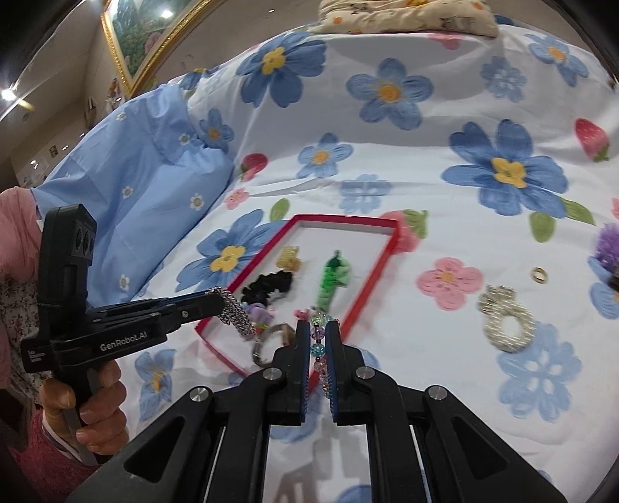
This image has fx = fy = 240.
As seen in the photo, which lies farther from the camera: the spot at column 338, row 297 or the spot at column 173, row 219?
spot at column 173, row 219
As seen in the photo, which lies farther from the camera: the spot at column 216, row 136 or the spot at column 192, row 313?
spot at column 216, row 136
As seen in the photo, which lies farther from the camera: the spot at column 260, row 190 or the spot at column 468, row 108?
spot at column 260, row 190
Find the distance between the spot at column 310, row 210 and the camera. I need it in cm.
48.9
